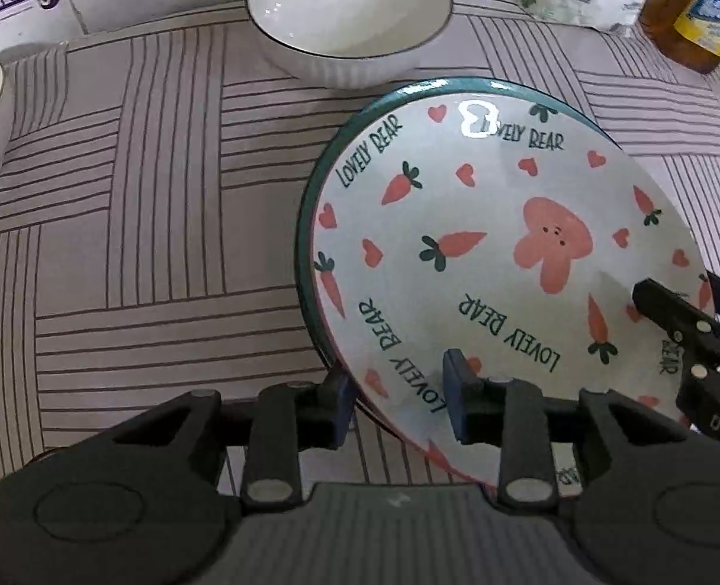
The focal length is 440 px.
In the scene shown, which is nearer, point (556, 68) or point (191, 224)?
point (191, 224)

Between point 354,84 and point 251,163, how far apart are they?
7.4cm

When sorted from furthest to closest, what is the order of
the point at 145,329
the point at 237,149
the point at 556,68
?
the point at 556,68
the point at 237,149
the point at 145,329

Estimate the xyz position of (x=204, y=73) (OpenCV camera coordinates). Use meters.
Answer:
(-0.107, -0.144, 0.255)

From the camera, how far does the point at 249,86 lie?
0.254 m

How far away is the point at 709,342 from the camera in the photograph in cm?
13.4

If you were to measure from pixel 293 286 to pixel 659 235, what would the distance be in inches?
7.68

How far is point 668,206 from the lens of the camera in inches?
7.29

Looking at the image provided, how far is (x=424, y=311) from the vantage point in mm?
180

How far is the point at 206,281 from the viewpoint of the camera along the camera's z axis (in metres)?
0.223

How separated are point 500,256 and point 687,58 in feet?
1.073

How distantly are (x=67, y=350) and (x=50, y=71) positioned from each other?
0.220 metres

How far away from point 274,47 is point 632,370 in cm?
24.2

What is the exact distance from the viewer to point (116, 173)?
23.5 centimetres

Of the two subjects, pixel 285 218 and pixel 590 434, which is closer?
pixel 590 434

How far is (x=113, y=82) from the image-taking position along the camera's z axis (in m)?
0.250

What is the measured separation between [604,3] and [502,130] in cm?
18.7

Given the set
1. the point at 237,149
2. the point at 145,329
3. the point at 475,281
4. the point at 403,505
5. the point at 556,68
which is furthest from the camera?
the point at 556,68

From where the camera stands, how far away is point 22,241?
0.221 metres

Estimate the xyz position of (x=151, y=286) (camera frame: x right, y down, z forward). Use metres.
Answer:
(-0.114, -0.002, 0.221)

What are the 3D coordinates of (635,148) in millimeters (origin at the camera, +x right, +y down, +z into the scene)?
(201, -104, 263)

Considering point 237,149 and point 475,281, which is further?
point 237,149

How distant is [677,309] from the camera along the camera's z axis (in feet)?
0.525
